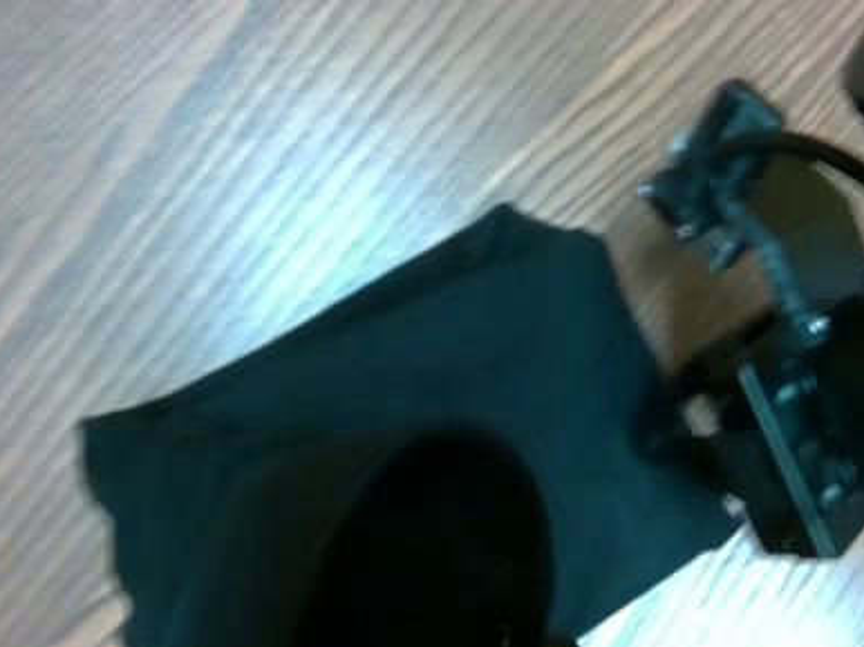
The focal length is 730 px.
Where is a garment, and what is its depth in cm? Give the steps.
Position in the image: (468, 377)
Opposite edges: (127, 642), (655, 367)
Span in the image = sqrt((655 - 127)^2 + (642 - 367)^2) = 595 px
Real span: about 24.3 cm
Depth = focal length * real span / span in the image = 730 * 24.3 / 595 = 29.8 cm
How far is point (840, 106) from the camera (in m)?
0.341
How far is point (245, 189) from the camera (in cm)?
29.5
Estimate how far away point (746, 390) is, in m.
0.208
